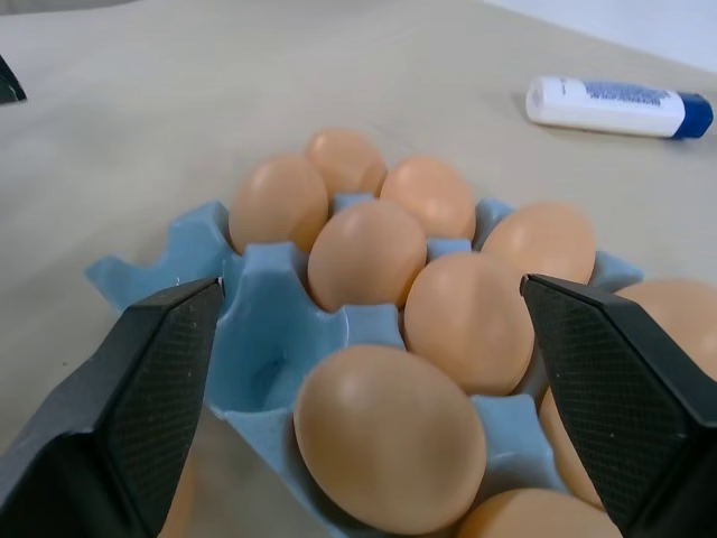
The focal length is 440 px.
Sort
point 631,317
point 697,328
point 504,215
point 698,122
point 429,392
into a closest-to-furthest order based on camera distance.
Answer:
point 631,317 → point 429,392 → point 697,328 → point 504,215 → point 698,122

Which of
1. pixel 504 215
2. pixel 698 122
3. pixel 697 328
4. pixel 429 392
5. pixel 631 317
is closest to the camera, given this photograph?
pixel 631 317

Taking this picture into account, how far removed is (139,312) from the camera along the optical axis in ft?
0.242

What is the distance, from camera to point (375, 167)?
0.214 meters

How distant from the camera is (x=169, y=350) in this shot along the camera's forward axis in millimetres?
72

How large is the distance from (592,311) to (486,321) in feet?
0.196

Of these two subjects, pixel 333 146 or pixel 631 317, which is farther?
pixel 333 146

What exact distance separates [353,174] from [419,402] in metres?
0.127

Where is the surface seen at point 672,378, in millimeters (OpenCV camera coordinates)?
(45, 15, 61)

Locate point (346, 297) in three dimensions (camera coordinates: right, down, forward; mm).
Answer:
(-2, 10, 157)

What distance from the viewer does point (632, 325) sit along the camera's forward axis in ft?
0.230

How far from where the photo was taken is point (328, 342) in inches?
5.93

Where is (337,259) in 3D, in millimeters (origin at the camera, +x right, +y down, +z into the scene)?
(-5, -3, 162)

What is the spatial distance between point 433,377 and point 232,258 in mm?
100

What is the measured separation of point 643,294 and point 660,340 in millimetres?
103

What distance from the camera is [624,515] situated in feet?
0.220

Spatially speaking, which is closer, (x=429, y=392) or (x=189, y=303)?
(x=189, y=303)

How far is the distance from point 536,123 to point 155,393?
35.9 cm

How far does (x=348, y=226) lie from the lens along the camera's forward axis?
165mm

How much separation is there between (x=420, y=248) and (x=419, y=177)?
0.048m

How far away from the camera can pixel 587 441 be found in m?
0.077

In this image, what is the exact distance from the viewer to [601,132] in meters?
0.338

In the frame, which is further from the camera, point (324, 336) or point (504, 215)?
point (504, 215)
